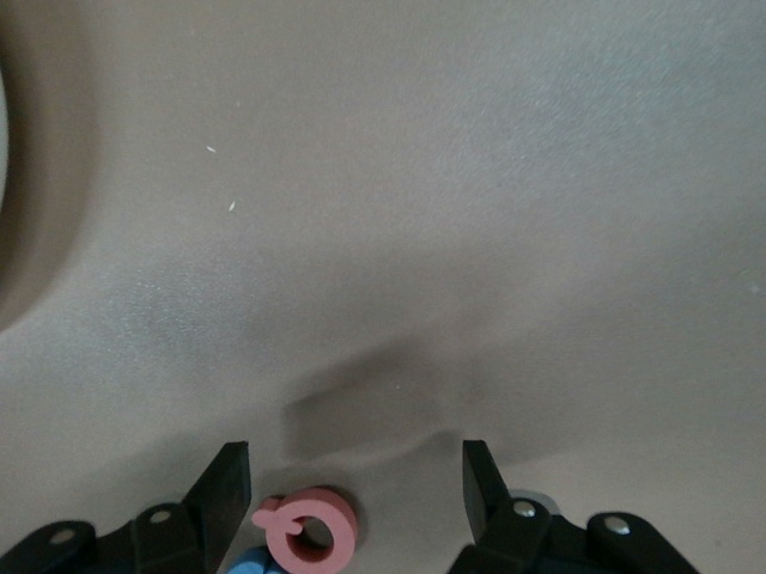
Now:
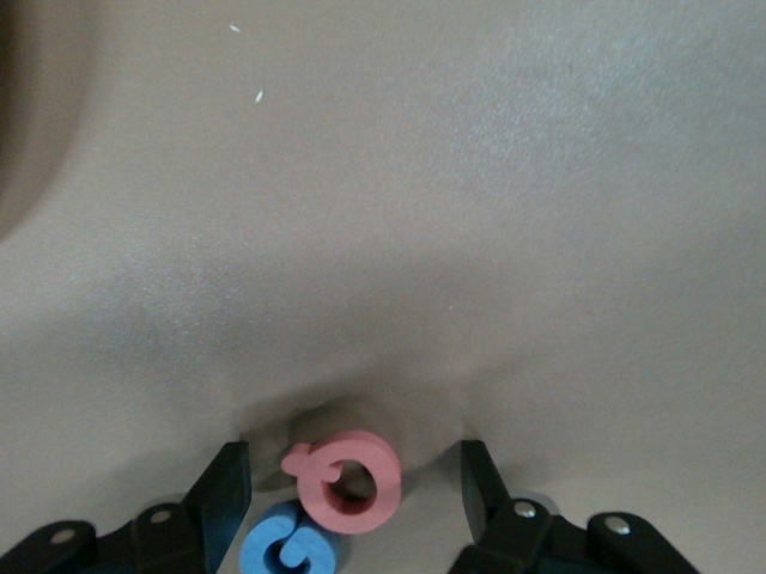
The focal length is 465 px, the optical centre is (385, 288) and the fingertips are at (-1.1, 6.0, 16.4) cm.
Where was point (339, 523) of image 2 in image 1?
[302, 569]
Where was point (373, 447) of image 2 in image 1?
[330, 507]
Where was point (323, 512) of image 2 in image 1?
[288, 559]
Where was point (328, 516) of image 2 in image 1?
[292, 562]
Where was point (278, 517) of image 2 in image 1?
[250, 562]
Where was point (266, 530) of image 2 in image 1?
[239, 573]
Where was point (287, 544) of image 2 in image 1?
out of view
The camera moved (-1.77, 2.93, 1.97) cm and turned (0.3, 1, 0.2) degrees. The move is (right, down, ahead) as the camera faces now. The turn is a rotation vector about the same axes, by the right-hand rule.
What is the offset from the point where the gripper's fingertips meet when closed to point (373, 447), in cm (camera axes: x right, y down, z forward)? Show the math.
Same point in image 1: (330, 507)
Lens distortion: small
With the camera's turn undone = (330, 507) rotated by (-0.3, -1, -0.2) degrees = (322, 511)
Disparity in y = 511 - 447 = 64 px
Pixels from centre = 511 - 288 = 223 px
Depth = (focal length · move down - pixels from centre · move ahead) / disparity = (465 · 2.93 - 223 · 1.97) / 64 = (1362.45 - 439.31) / 64 = 923.14 / 64 = 14.4 cm
Right of the camera = (x - centre x) · depth / focal length = (373 - 385) · 14.4 / 465 = -0.4 cm
Down from the camera = (y - centre y) · depth / focal length = (447 - 288) · 14.4 / 465 = 4.9 cm
Offset = (right, down, depth) - fingertips = (-0.4, 4.9, 14.4) - (-1.1, 6.0, 16.4) = (0.7, -1.1, -2.0) cm
Between the fingers? maybe
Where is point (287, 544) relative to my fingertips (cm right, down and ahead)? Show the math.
Same point in image 1: out of view, so can't triangulate
Estimated depth ≈ 14.8 cm
Right of the camera = (x - centre x) · depth / focal length = (287 - 385) · 14.8 / 465 = -3.1 cm
Down from the camera = (y - centre y) · depth / focal length = (544 - 288) · 14.8 / 465 = 8.1 cm
Offset = (right, down, depth) - fingertips = (-3.1, 8.1, 14.8) - (-1.1, 6.0, 16.4) = (-2.0, 2.1, -1.6) cm
Between the fingers? no
